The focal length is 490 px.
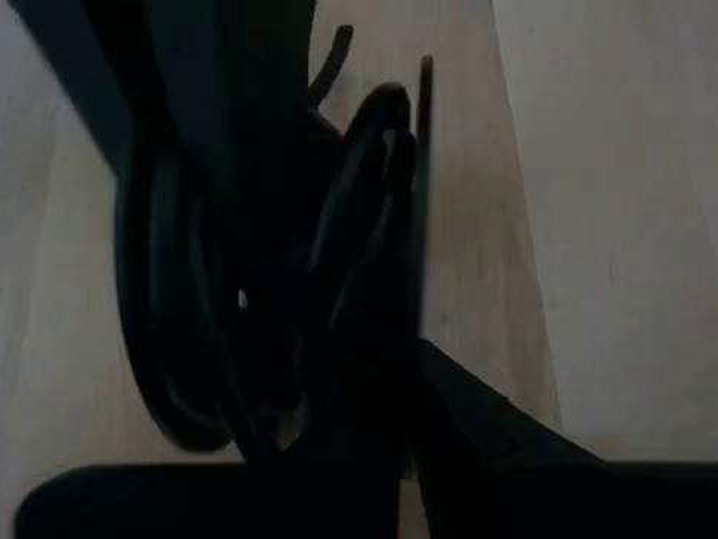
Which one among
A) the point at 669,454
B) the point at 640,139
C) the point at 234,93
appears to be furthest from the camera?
the point at 640,139

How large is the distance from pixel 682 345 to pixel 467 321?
0.050 meters

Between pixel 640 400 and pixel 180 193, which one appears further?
pixel 640 400

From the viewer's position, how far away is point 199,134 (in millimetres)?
71

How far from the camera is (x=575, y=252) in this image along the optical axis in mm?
122

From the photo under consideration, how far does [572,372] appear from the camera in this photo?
0.113 m

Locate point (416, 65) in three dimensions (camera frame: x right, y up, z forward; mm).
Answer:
(17, 60, 143)

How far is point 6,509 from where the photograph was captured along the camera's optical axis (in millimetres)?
112

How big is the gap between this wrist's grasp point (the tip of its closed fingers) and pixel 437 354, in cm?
1.8

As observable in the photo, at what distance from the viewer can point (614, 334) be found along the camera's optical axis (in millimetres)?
115

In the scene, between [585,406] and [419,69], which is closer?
[585,406]

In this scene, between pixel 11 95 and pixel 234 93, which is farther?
pixel 11 95

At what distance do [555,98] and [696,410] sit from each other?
8.8cm

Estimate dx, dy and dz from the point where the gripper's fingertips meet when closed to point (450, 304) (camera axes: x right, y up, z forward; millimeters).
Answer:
(13, 11, 11)

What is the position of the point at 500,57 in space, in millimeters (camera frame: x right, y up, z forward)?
(41, 62, 142)

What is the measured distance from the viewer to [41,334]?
0.125m

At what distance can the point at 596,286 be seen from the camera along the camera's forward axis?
0.119 meters

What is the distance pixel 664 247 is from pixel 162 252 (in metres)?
0.117

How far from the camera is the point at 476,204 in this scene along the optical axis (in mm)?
128

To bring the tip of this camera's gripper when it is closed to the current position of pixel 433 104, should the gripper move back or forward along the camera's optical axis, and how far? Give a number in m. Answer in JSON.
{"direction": "forward", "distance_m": 0.029}

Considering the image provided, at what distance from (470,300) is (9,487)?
0.119 m

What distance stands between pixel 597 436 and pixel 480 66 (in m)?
0.104

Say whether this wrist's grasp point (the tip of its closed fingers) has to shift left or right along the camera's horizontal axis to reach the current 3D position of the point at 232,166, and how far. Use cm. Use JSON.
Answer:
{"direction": "left", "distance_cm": 2.9}

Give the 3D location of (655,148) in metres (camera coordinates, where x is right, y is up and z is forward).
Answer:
(0.080, 0.032, 0.129)

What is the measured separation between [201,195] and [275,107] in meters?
0.018

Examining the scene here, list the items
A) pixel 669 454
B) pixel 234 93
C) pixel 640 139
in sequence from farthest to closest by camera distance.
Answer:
pixel 640 139 > pixel 669 454 > pixel 234 93

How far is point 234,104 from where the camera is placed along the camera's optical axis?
0.068 meters
